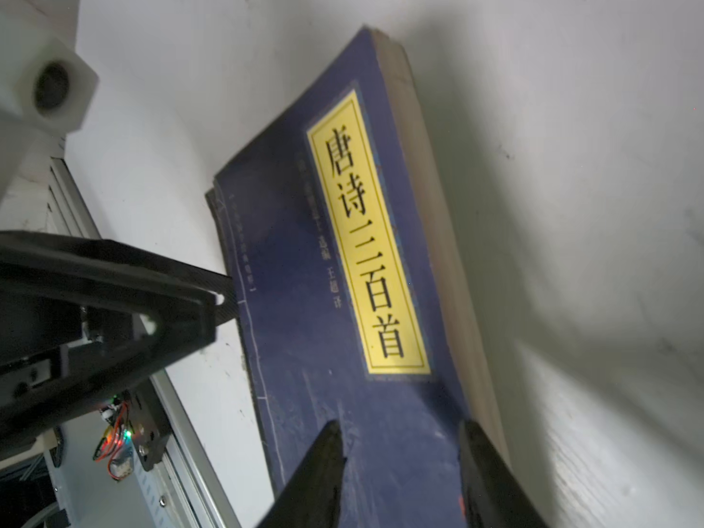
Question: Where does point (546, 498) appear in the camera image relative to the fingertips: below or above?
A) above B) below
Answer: B) below

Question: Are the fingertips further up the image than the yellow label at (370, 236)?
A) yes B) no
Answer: B) no

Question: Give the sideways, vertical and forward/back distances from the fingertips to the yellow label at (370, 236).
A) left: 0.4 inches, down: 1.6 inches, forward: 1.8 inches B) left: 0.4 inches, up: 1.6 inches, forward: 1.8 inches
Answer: B) left: 0.4 inches, up: 1.6 inches, forward: 1.8 inches

